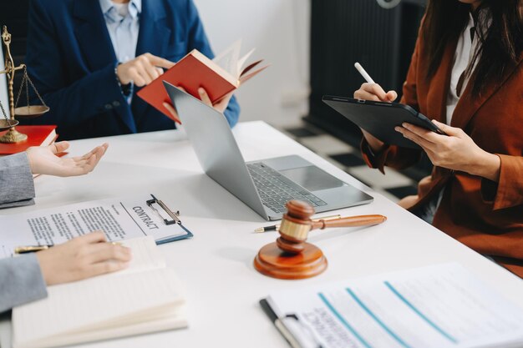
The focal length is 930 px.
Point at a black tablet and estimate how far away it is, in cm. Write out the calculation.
Position in the image: (381, 118)
Edges: (322, 100), (444, 133)
Size in the image = √((444 − 322)² + (133 − 100)²) = 126 px
Real size ≈ 20.8 cm
Depth = focal length × real size / size in the image = 930 × 20.8 / 126 = 153.5 cm
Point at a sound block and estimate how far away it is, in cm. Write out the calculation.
Position in the image: (290, 262)
Edges: (254, 261), (326, 263)
Size in the image = √((326 − 254)² + (263 − 261)²) = 72 px
Real size ≈ 9.9 cm
Depth = focal length × real size / size in the image = 930 × 9.9 / 72 = 127.9 cm
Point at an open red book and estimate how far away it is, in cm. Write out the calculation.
Position in the image: (202, 77)
Edges: (139, 95), (261, 60)
Size in the image = √((261 − 139)² + (95 − 60)²) = 127 px
Real size ≈ 22.8 cm
Depth = focal length × real size / size in the image = 930 × 22.8 / 127 = 167.0 cm
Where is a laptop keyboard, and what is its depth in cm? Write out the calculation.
Position in the image: (278, 189)
Edges: (247, 167), (326, 204)
Size in the image = √((326 − 247)² + (204 − 167)²) = 87 px
Real size ≈ 14.6 cm
Depth = focal length × real size / size in the image = 930 × 14.6 / 87 = 156.1 cm
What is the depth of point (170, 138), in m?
1.865
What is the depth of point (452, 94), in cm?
171.3
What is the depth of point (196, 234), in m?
1.395
